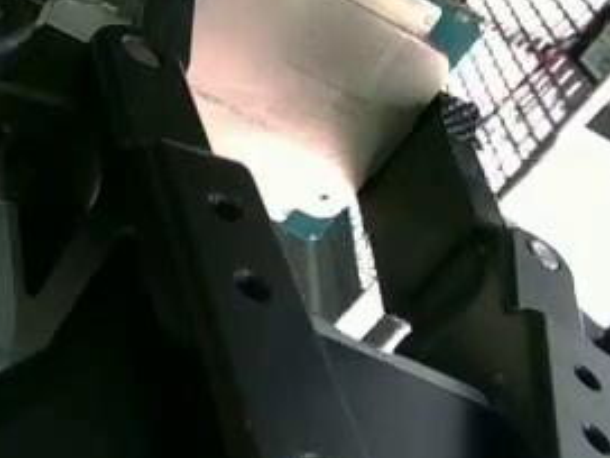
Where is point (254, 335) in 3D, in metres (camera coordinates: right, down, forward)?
(-0.004, 0.009, 0.074)

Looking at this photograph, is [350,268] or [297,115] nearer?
[297,115]

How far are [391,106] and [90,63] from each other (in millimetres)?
58

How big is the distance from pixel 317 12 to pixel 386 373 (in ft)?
0.212

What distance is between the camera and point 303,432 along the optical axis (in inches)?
2.70

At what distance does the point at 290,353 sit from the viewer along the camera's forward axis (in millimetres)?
75

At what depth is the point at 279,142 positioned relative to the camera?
0.488 ft

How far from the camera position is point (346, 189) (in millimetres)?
156

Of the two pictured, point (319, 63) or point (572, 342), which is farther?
point (319, 63)

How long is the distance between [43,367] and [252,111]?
0.080m

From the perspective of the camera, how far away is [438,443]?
86 mm

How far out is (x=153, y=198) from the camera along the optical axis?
0.275 feet

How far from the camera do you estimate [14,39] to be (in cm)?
9.8

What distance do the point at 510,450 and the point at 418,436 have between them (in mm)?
11

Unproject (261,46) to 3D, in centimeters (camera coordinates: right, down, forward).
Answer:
(-0.7, -2.9, 13.7)

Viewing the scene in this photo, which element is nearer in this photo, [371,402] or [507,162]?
[371,402]

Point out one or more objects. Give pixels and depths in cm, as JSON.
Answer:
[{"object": "lid", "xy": [312, 75], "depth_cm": 14.1}]

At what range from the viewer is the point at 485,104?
0.247m
